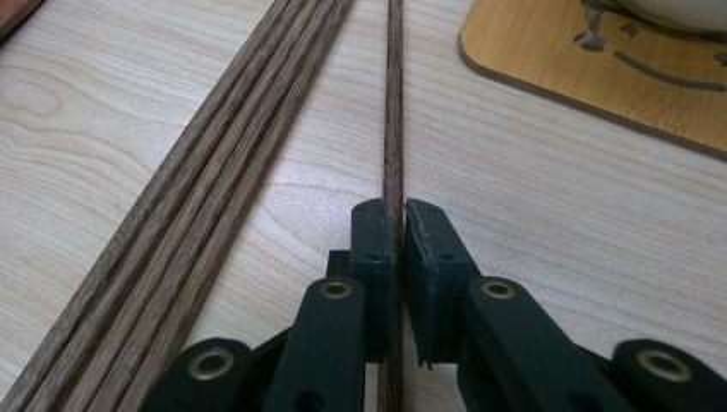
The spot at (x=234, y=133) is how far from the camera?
12.5 centimetres.
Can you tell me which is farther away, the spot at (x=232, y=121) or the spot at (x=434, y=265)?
The spot at (x=232, y=121).
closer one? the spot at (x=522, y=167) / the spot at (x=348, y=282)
The spot at (x=348, y=282).
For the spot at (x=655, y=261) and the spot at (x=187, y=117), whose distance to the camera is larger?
The spot at (x=187, y=117).
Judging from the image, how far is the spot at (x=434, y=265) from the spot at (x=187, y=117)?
10.5 centimetres.
